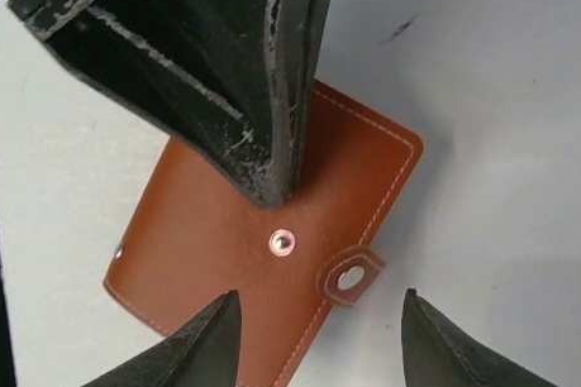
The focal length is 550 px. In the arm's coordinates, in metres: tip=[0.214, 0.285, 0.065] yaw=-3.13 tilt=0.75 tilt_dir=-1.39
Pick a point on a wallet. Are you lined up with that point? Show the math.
Wallet: at (206, 247)
Spot straight below the gripper: (332, 284)
Gap right in the image: about -0.045 m
Gap up in the image: about 0.011 m
Image right, in the arm's axes = (cos(yaw), sin(yaw)) = (cos(-3.13), sin(-3.13)) = (-1.000, -0.012)
Image up, in the arm's axes = (-sin(yaw), cos(yaw)) = (0.012, -1.000)
Move = gap right * image right + gap up * image up = -0.045 * (-1.000, -0.012) + 0.011 * (0.012, -1.000) = (0.045, -0.010) m
Target = tip + move = (0.214, 0.285) + (0.045, -0.010) = (0.259, 0.275) m
Distance to move = sqrt(0.045^2 + (-0.010)^2) = 0.046 m
Lined up (within 0.02 m)? 0.046 >= 0.02, so no
